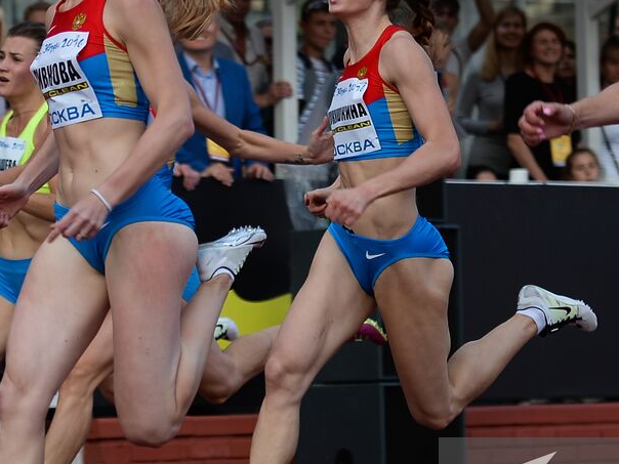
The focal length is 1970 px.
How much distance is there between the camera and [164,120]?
250 inches

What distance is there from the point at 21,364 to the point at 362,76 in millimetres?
2377

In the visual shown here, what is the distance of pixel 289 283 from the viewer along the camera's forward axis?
452 inches

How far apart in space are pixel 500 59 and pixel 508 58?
6cm

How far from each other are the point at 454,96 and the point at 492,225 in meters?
1.75

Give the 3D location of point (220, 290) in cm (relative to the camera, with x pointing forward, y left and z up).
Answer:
(741, 33, -22)

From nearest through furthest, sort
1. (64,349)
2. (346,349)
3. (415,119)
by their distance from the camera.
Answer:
(64,349)
(415,119)
(346,349)

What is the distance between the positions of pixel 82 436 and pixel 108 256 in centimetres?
243

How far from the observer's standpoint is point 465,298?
459 inches

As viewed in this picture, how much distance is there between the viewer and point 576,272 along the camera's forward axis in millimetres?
12064

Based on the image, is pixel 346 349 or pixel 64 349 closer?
pixel 64 349

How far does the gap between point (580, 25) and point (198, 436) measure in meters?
4.77

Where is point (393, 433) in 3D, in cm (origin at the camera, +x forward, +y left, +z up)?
(1054, -45, -108)

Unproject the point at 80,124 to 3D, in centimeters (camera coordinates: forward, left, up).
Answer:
(658, 76, 36)

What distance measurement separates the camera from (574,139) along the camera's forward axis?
43.2 ft

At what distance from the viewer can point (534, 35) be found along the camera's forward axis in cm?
1282

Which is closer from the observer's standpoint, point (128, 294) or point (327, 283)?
point (128, 294)

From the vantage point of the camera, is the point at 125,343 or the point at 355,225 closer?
the point at 125,343

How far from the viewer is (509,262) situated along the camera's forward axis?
38.8ft

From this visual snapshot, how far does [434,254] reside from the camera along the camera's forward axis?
801 centimetres

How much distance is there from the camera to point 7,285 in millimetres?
8709

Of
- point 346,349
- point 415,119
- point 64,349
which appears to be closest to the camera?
point 64,349

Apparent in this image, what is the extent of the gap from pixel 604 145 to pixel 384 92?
17.4 feet
